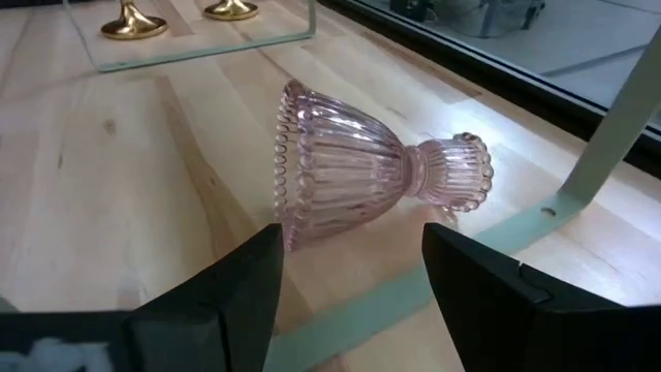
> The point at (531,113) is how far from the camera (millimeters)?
245 mm
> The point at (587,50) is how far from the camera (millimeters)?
2689 mm
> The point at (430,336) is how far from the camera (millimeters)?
123 mm
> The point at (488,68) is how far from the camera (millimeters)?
269 mm
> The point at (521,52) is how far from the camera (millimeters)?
2642 mm
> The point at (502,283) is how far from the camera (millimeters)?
68 mm
